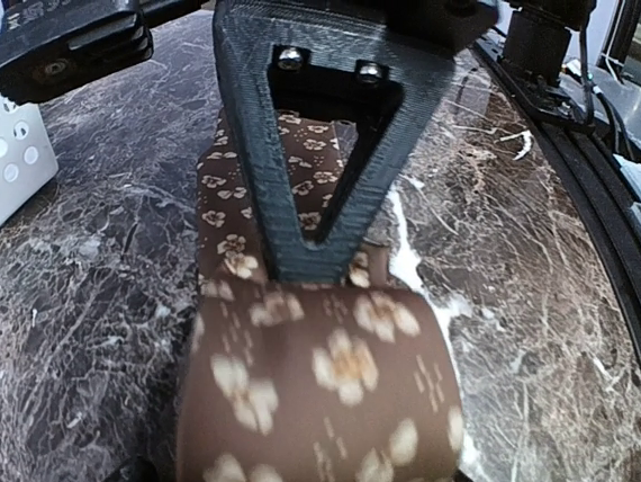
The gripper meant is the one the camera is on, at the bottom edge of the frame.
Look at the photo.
In the gripper frame, how far must I translate up or down so I'm aligned with the brown floral cloth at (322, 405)? Answer: 1.6 inches up
What left-right shift would put the TCP in line with the brown floral cloth? Answer: 0.2 inches to the right
What's the range from the camera to the brown floral cloth? Answer: 2.5 inches
